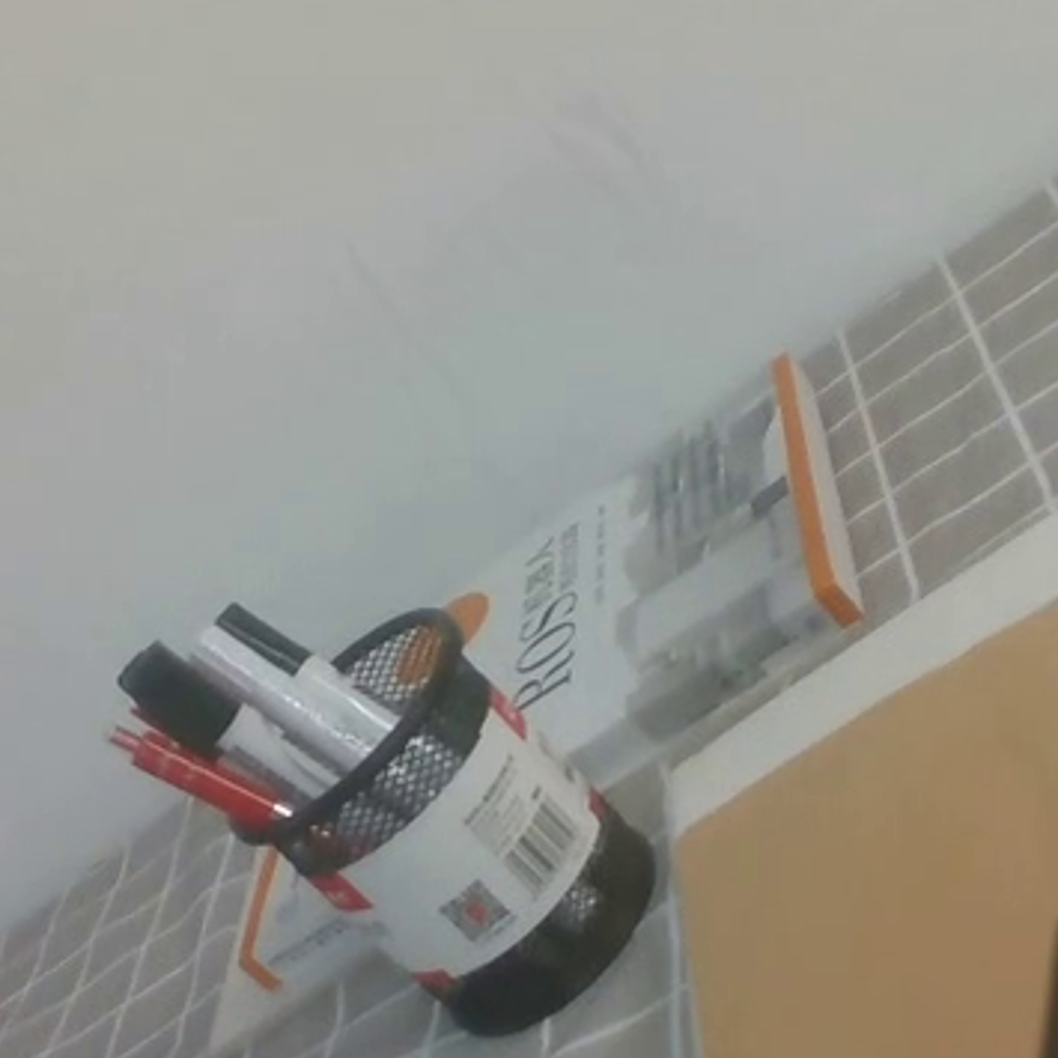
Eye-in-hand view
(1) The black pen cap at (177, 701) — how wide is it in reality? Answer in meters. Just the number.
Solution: 0.021
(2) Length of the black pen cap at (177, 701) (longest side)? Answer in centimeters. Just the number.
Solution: 3.3
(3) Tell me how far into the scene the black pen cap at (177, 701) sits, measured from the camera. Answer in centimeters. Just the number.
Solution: 51.5
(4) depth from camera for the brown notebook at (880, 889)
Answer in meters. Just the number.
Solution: 0.420
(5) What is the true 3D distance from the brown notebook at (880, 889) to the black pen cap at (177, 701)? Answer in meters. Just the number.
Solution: 0.209
